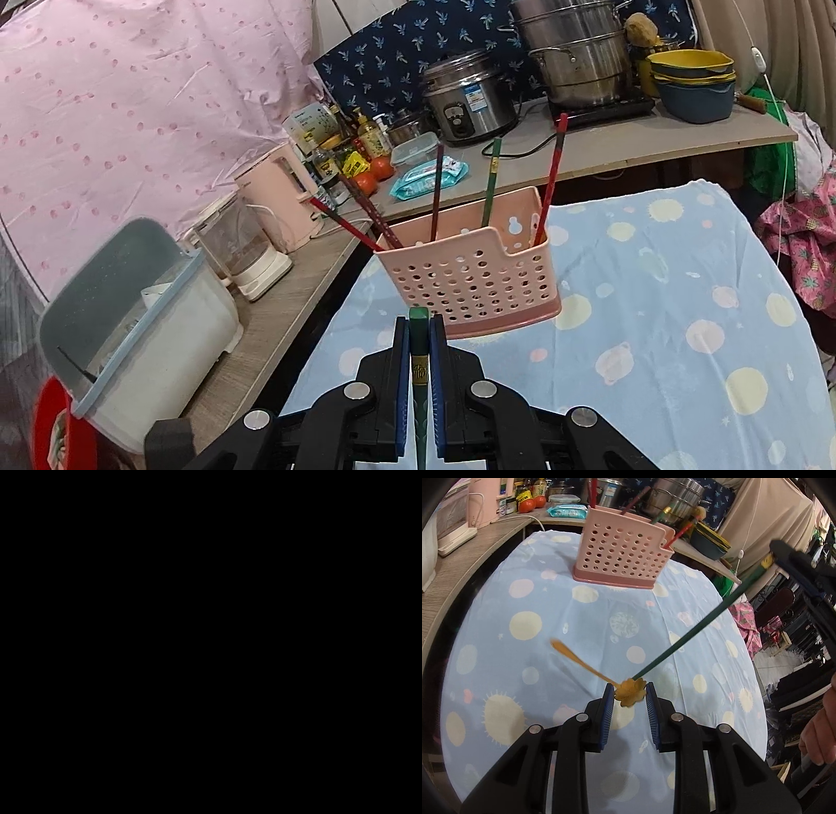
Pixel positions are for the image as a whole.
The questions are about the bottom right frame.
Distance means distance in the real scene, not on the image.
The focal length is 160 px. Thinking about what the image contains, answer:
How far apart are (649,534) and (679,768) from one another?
299mm

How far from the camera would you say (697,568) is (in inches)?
28.88

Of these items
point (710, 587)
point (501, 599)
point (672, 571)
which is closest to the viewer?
point (501, 599)

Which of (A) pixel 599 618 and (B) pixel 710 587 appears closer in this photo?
(A) pixel 599 618

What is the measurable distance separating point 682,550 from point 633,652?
57.2 cm

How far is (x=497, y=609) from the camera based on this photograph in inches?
7.37

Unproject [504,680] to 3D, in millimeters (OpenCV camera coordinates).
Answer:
(-156, 44, 150)

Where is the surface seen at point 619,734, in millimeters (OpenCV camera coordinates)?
(-12, 109, 173)

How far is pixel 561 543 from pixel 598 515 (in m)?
0.220

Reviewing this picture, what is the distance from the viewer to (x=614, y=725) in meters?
0.177

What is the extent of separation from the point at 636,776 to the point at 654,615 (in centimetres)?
27.1

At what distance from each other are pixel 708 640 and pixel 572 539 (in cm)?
44.9

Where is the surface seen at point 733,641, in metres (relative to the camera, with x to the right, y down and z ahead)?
(0.288, -0.013, 0.374)

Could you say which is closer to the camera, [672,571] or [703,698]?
[703,698]

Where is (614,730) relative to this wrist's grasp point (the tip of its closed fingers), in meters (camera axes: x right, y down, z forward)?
(-0.018, 0.069, 0.043)

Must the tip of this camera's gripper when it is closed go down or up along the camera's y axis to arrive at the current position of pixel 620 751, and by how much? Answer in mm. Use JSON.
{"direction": "down", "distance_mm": 93}

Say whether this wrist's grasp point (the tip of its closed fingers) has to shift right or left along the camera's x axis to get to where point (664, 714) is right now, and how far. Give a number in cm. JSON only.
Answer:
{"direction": "right", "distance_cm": 2.0}

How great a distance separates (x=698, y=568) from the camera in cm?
72.9

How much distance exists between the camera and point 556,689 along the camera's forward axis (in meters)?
0.174

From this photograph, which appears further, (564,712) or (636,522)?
(636,522)

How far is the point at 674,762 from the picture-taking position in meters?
0.170

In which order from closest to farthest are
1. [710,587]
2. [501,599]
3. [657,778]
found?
1. [657,778]
2. [501,599]
3. [710,587]

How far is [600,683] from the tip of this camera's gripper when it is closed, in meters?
0.079

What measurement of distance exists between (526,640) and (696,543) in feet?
2.894

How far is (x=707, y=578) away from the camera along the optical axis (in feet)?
1.821

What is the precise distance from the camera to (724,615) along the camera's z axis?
430 millimetres

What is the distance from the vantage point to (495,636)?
16.9cm
